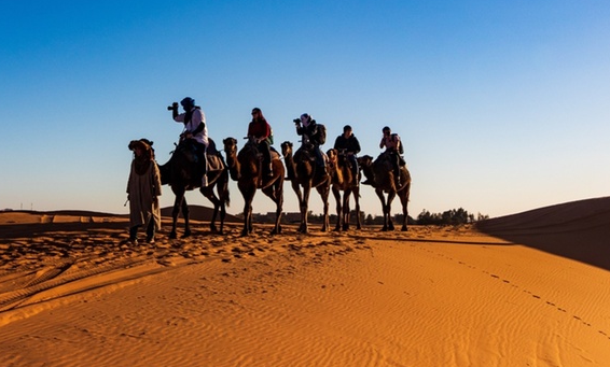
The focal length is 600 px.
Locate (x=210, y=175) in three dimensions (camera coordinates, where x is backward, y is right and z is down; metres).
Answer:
(-15.29, -2.39, -0.19)

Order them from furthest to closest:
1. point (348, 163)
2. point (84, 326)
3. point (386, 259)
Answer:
point (348, 163), point (386, 259), point (84, 326)

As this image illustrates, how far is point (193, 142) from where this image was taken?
46.6ft

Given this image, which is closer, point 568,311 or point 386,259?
point 568,311

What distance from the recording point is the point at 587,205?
92.5 ft

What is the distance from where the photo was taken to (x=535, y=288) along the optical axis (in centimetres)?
1110

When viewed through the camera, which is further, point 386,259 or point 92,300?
point 386,259

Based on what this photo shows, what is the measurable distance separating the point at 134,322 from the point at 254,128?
34.1 ft

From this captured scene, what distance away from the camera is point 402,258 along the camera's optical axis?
12178mm

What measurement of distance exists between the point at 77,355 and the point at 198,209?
81.5ft

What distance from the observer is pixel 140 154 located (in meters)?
13.3

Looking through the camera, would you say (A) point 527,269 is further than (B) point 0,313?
Yes

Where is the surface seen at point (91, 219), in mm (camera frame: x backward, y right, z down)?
(-22670, -8010, 1338)

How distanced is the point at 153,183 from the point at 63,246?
2.26 meters

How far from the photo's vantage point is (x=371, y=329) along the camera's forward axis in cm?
660

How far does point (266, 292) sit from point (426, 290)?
2761 millimetres

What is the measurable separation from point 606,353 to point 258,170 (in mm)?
10157

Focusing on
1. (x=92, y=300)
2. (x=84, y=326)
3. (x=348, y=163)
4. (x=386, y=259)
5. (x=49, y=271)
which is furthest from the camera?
(x=348, y=163)

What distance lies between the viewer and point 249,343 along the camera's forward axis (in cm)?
565

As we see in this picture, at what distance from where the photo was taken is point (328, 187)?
19.6 meters

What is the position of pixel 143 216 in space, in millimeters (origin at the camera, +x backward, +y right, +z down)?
(-13238, -3529, 735)

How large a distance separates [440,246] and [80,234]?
9.07m

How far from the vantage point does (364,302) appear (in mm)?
7912
